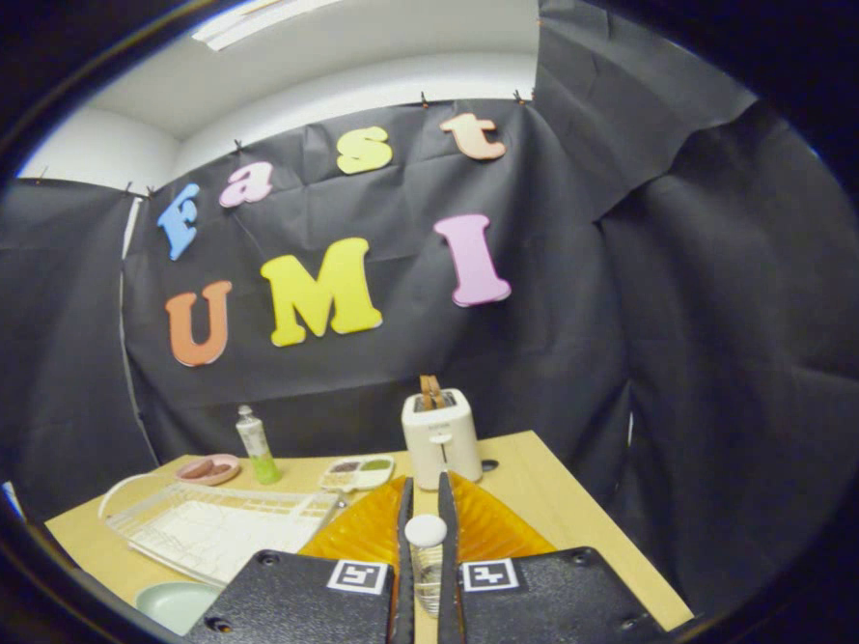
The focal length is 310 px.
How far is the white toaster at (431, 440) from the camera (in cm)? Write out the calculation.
Physical span: about 11.9 cm
Edge pixels: (406, 446), (474, 431)
Span in pixels = sqrt((474 - 406)^2 + (446 - 431)^2) = 70 px
Distance from the camera = focal length * physical span / span in pixels = 310 * 11.9 / 70 = 52.7 cm
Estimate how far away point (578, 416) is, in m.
0.779
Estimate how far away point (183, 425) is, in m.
0.761
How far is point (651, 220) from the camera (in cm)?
50.9
